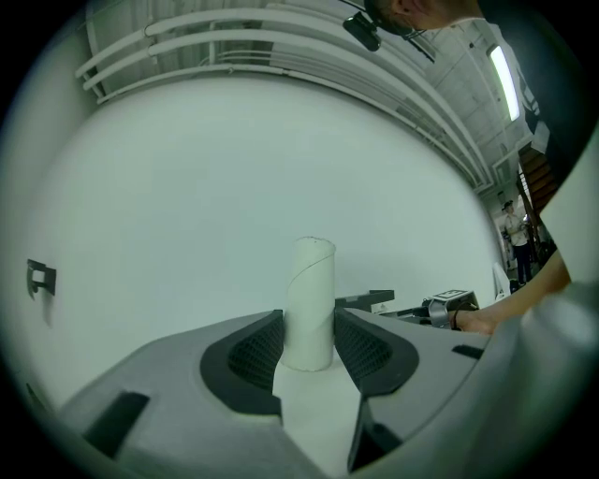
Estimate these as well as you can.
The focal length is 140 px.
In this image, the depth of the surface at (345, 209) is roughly 44.4 centimetres.
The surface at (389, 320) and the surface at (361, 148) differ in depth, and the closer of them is the surface at (389, 320).
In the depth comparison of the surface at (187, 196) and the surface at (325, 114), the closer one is the surface at (187, 196).
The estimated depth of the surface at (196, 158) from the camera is 34.8 centimetres.
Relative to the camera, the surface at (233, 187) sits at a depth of 35.3 centimetres.
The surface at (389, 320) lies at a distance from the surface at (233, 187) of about 42.2 centimetres.
